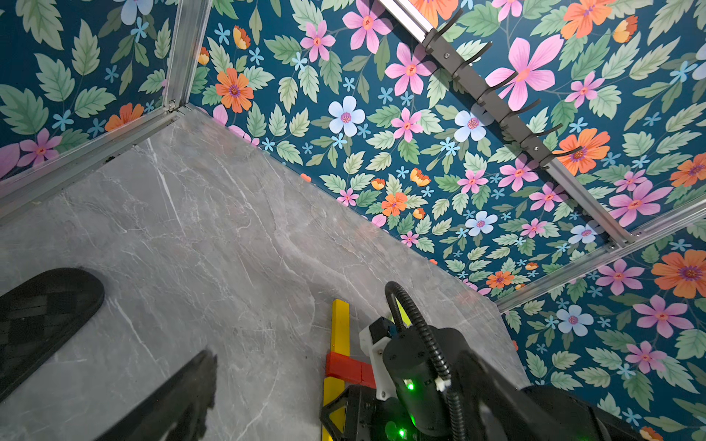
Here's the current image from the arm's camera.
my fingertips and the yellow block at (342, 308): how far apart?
about 36.3 cm

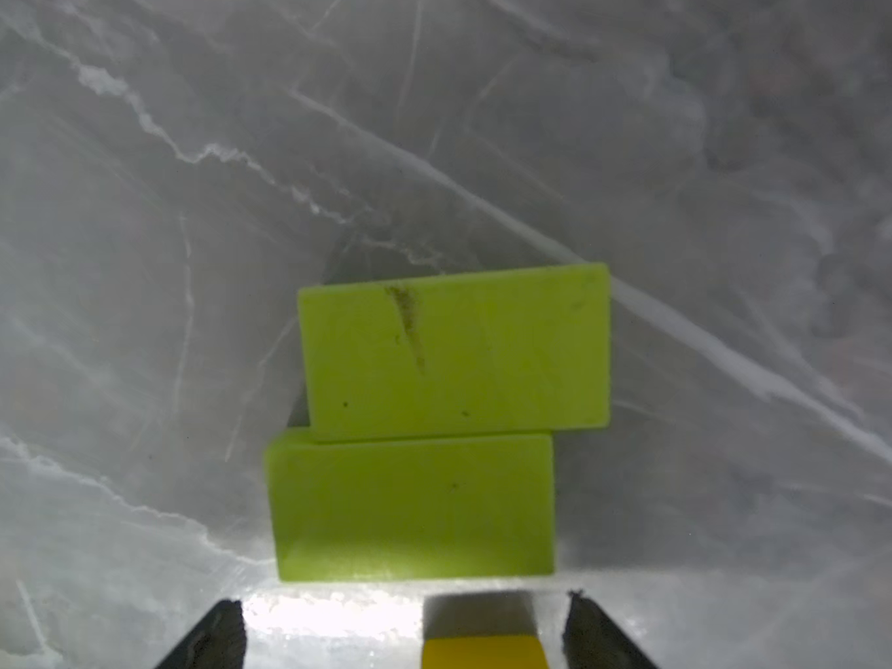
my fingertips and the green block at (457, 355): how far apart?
about 5.7 cm

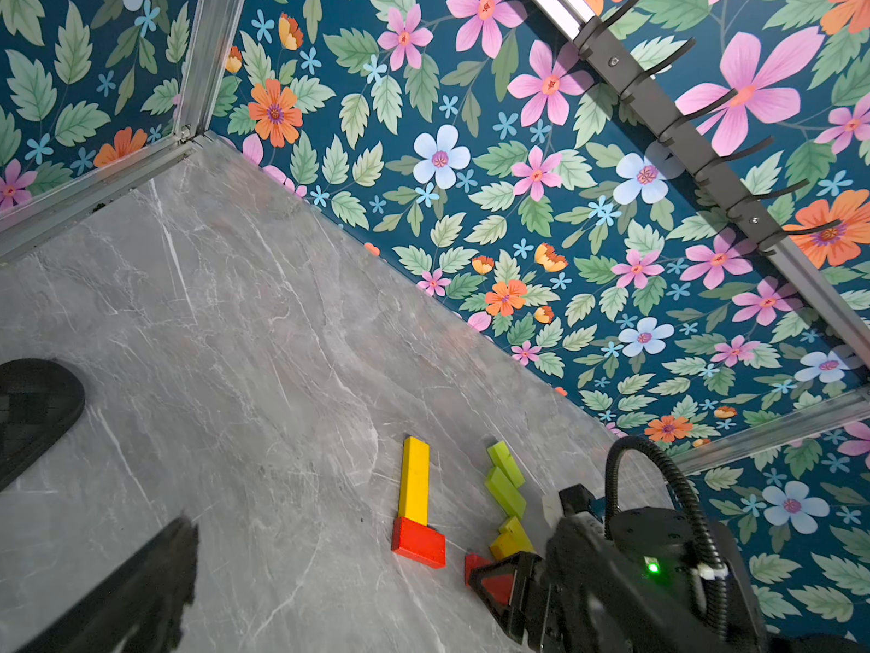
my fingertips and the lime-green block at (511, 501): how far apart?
about 44.7 cm

